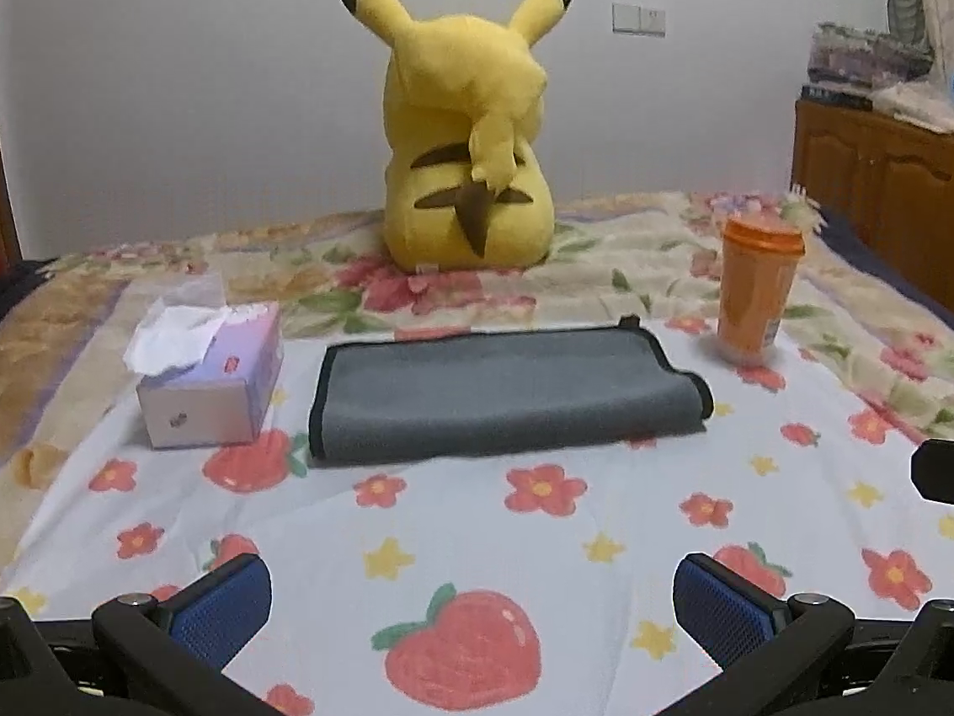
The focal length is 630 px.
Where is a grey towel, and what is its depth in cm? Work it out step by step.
Location: (505, 392)
Edges: (311, 410), (695, 373)
Apparent size = √((695 - 311)² + (410 - 373)²) = 386 px
Actual size ≈ 28.8 cm
Distance = focal length × actual size / apparent size = 630 × 28.8 / 386 = 47.0 cm
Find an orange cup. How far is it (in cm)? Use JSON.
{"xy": [758, 291], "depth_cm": 50.8}
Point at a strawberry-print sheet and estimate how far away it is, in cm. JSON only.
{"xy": [471, 548], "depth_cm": 35.2}
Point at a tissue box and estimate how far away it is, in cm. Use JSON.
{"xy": [215, 384], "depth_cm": 41.6}
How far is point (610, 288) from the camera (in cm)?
74.7
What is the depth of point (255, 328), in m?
0.483
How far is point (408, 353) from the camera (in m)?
0.547
